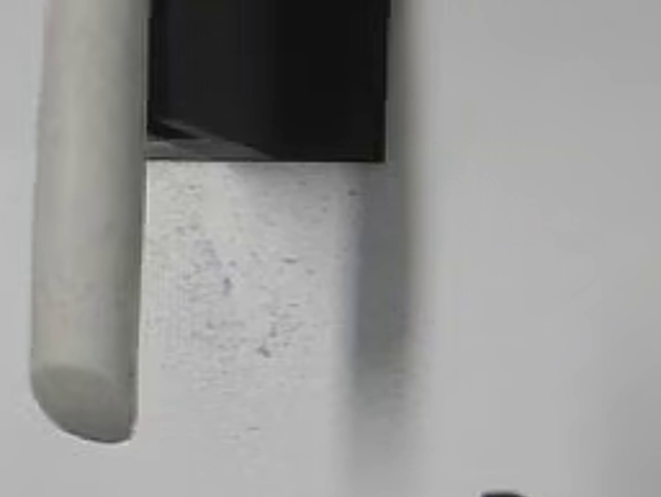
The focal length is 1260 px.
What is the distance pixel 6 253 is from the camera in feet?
1.247

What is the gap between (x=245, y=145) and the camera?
328mm

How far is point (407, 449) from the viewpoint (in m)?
0.362

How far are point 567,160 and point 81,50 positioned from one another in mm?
170

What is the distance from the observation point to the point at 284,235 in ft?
1.203

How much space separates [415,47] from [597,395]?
109 millimetres

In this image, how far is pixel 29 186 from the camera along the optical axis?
1.243ft

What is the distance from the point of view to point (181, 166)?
1.219ft

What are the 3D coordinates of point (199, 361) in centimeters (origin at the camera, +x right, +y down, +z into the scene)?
(-3.9, 3.3, 37.1)

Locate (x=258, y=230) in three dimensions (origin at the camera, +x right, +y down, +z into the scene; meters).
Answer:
(-0.021, -0.005, 0.368)

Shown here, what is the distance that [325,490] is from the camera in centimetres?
36.5

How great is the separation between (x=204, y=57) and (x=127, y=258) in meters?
0.070

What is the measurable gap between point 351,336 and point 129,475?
8.0 centimetres

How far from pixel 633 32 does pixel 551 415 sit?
10.5 centimetres

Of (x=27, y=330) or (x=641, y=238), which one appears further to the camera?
(x=27, y=330)

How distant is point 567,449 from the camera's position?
35.5cm

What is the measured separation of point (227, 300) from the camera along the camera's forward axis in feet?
1.212

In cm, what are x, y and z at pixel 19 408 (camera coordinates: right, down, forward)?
(-9.6, 4.9, 37.9)

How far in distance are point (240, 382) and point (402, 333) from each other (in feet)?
0.163
